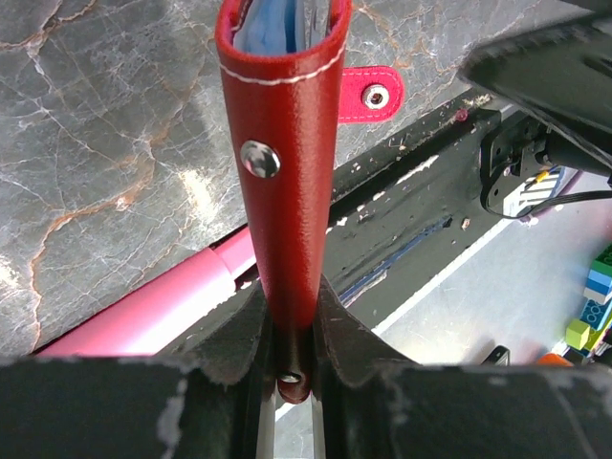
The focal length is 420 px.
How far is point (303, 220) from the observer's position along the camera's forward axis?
0.074m

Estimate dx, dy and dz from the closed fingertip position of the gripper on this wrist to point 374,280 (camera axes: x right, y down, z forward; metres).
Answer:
(0.055, 0.019, 0.159)

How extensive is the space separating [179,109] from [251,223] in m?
0.122

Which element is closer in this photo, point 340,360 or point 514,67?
point 340,360

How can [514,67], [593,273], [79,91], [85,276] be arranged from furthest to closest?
[593,273] → [85,276] → [79,91] → [514,67]

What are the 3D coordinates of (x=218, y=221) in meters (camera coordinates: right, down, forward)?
(-0.045, -0.004, 0.214)

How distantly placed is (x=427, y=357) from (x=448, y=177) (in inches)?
7.72

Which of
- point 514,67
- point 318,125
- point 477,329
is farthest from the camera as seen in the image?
point 477,329

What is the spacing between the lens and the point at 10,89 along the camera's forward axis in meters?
0.142

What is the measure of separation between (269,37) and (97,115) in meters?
0.127

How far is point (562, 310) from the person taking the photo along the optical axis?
650 millimetres

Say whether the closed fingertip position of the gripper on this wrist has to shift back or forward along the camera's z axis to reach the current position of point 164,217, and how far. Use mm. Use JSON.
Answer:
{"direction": "forward", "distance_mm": 46}

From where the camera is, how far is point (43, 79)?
0.147m

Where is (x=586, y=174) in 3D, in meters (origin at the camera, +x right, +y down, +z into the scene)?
(0.326, -0.064, 0.482)

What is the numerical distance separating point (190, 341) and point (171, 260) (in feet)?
0.178

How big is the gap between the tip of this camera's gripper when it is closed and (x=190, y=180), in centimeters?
8.1

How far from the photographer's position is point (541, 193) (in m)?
0.427

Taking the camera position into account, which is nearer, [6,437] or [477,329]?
[6,437]

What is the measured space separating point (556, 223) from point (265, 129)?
20.86 inches

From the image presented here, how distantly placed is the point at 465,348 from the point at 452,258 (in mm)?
156

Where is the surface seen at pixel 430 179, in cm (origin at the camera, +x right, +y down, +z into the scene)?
(9.3, -3.7, 31.0)

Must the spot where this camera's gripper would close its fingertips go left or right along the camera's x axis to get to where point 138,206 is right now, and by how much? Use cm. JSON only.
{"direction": "left", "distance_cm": 7.1}

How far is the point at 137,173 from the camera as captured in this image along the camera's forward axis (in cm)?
17.9

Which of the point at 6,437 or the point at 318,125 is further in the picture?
the point at 318,125

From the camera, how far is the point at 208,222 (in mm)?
210

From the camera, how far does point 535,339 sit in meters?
0.621

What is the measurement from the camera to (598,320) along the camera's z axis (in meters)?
0.700
